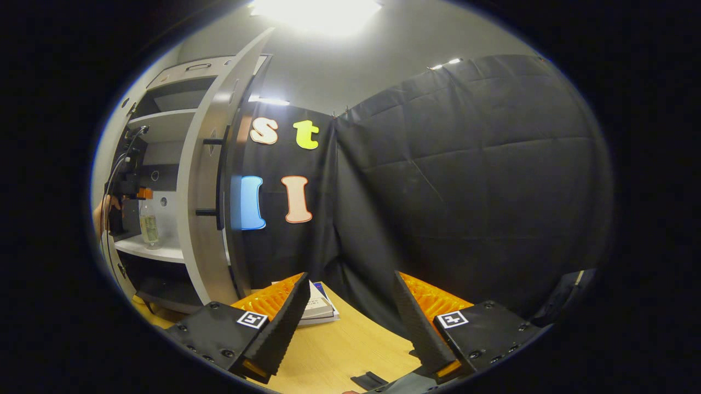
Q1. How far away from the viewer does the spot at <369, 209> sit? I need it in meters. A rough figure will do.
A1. 1.02

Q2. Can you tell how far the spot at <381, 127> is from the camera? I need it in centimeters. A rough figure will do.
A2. 97

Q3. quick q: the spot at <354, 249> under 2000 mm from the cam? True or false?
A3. true

